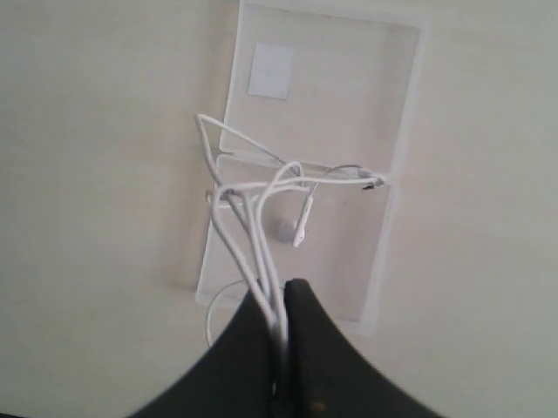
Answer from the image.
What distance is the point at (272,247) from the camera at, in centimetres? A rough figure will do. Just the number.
28
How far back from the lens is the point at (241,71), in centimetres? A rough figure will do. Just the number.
27
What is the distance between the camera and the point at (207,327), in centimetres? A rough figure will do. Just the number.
29
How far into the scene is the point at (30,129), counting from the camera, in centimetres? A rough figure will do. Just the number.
29
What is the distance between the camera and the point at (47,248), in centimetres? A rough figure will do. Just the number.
29
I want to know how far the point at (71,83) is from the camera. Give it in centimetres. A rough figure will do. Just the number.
28
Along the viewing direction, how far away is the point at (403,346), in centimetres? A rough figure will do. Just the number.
28
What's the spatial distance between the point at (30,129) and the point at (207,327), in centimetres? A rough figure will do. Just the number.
18
